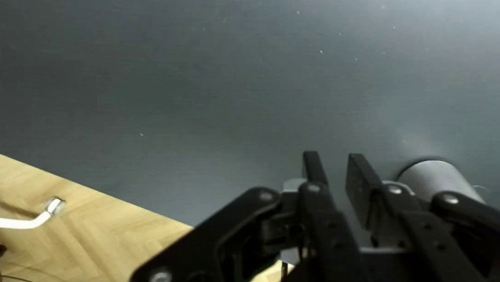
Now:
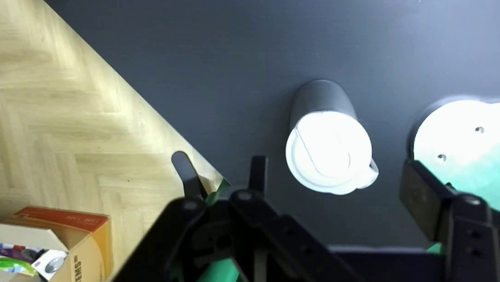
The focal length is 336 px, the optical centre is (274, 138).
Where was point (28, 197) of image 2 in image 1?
out of view
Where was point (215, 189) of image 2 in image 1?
hidden
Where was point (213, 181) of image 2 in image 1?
hidden
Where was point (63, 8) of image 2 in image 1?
[121, 191]
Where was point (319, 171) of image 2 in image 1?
out of view
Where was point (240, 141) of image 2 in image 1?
hidden
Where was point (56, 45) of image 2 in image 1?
hidden
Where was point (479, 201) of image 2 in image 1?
on the gripper
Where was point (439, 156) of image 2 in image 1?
out of view
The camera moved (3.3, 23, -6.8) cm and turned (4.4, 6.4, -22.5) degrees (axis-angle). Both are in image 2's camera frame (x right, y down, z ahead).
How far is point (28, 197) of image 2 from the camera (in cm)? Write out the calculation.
Same point in image 1: out of view, so can't triangulate
Estimated depth ≈ 157.1 cm
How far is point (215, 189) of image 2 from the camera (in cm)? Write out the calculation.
Same point in image 1: hidden, so can't triangulate
Estimated depth ≈ 149.6 cm
